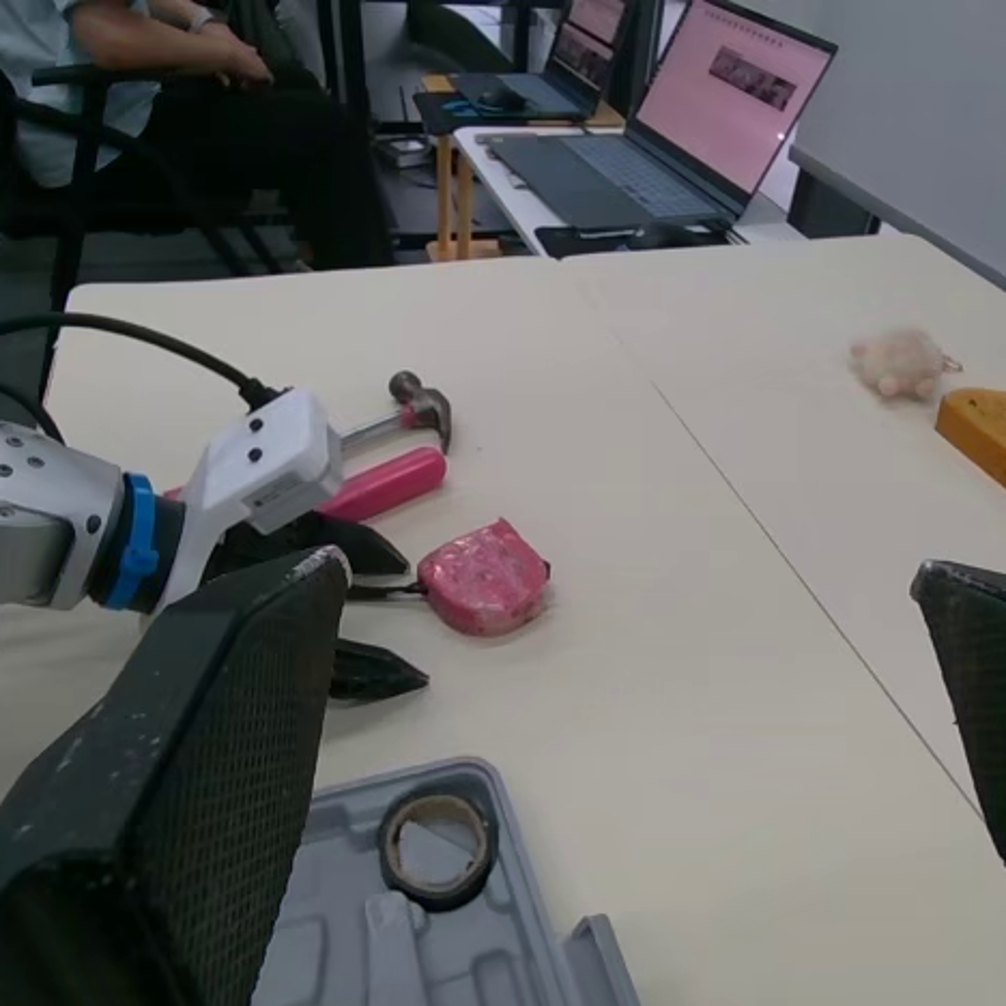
[INFO] the small dark tape roll near 446,805 width: 4.4 cm.
[INFO] camera-to-small dark tape roll near 446,805 distance: 31.2 cm.
